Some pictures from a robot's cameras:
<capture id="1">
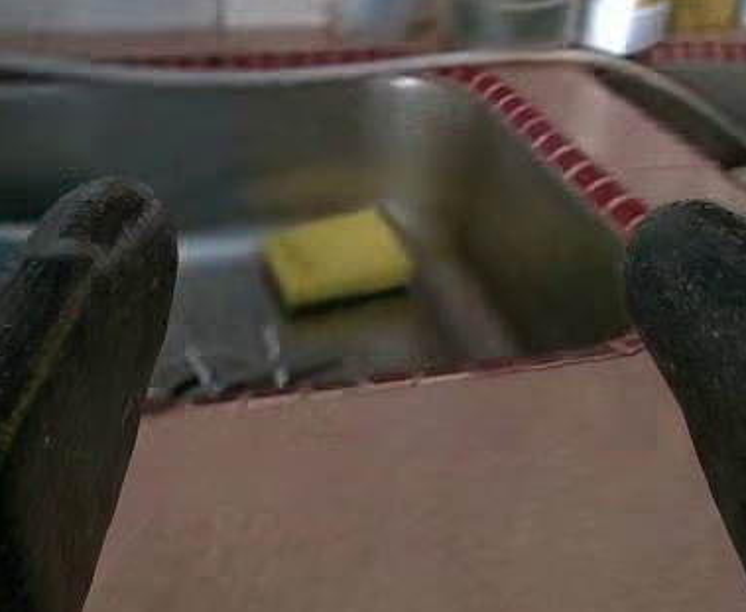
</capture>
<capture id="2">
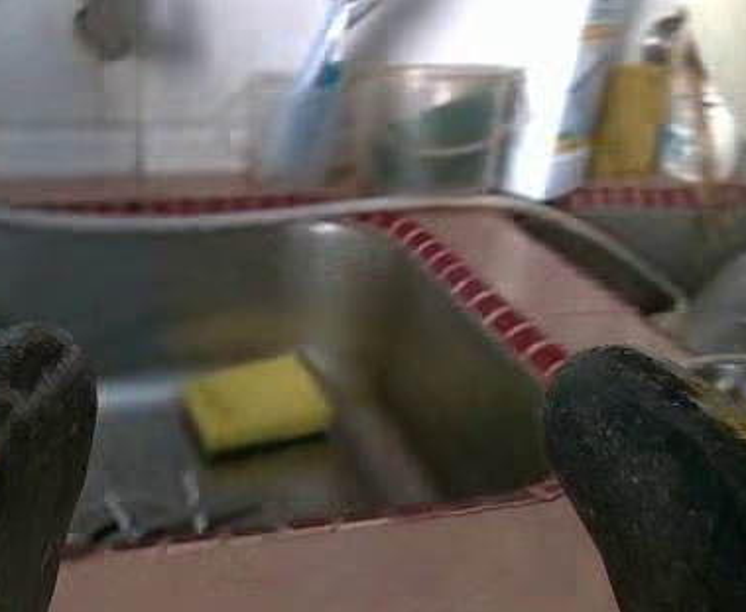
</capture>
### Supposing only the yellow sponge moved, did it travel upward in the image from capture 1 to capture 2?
no

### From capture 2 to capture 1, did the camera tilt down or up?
down

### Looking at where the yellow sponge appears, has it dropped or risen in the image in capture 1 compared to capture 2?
risen

